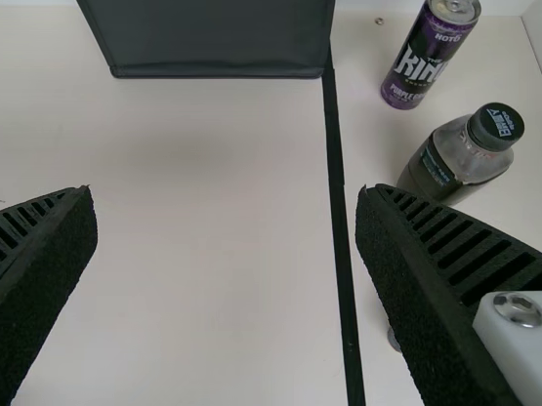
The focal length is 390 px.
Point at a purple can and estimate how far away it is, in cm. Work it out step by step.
Position in the image: (449, 15)
Opposite edges: (407, 37), (450, 59)
Apparent span = sqrt((450 - 407)**2 + (59 - 37)**2) = 48 px
Physical span ~ 5.2 cm
Depth = focal length * physical span / apparent span = 390 * 5.2 / 48 = 42.2 cm
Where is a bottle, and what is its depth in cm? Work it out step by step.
Position in the image: (466, 152)
Opposite edges: (442, 126), (481, 186)
Apparent span = sqrt((481 - 442)**2 + (186 - 126)**2) = 72 px
Physical span ~ 6.5 cm
Depth = focal length * physical span / apparent span = 390 * 6.5 / 72 = 35.2 cm
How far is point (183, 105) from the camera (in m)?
0.512
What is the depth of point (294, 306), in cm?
40.9
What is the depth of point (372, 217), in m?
0.101
